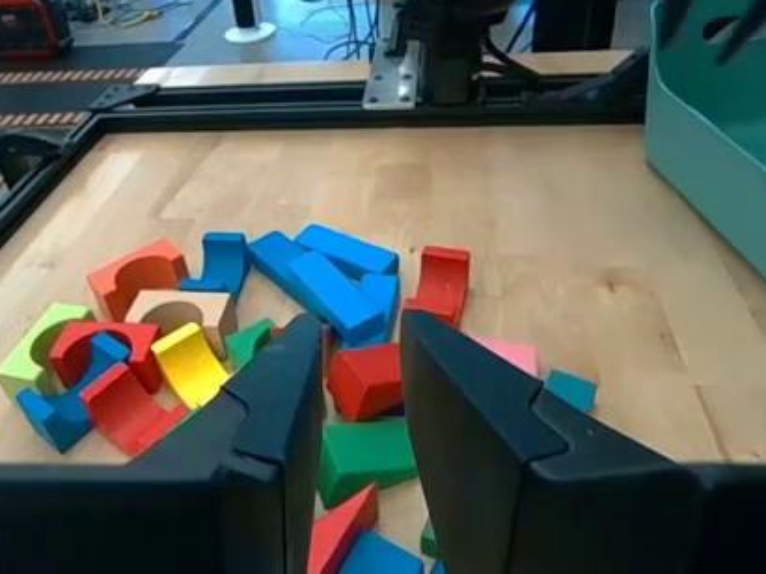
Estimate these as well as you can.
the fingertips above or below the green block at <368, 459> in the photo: above
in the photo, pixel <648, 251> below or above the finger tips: above
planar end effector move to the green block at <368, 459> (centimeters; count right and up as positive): [1.9, -13.9]
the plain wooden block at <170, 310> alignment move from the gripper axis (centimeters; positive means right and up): [-9.5, -11.1]
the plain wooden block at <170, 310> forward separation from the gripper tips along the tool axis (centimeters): 24.3
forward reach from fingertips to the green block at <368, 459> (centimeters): 14.0
